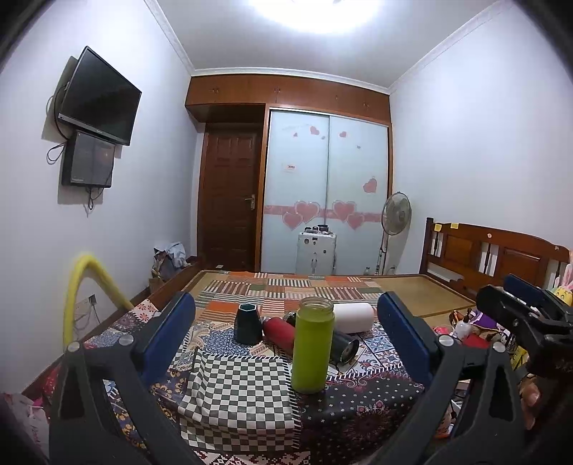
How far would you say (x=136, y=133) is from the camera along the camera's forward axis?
1331 millimetres

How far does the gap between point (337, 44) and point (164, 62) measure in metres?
1.674

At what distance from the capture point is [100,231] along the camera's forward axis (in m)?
1.048

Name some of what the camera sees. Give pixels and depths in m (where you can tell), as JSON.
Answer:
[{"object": "dark hexagonal cup", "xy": [248, 323], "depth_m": 0.477}, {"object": "checked cloth", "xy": [236, 390], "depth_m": 0.312}, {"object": "yellow tube", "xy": [72, 286]}, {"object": "green cup", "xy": [312, 345], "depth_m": 0.303}, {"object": "red cup", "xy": [277, 330], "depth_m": 0.465}]

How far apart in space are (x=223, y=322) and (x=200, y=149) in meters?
2.863

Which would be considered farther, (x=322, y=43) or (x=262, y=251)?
(x=262, y=251)

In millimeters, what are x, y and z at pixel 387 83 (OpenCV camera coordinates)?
(1263, -1858, 2099)

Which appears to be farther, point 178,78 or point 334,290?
point 178,78

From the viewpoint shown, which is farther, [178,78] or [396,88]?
[396,88]

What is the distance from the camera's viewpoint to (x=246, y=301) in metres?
1.122

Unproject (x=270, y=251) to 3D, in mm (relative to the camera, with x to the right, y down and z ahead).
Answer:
(-178, 233, 2450)

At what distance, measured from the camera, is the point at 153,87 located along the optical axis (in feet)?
4.453

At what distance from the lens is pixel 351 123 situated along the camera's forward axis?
2325 millimetres

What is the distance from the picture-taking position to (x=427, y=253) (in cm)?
167.8

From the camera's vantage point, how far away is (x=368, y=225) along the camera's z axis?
2468 mm

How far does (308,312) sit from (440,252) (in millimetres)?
1728

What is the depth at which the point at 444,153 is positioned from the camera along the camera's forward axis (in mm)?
1439

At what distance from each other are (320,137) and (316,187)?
1.935 ft
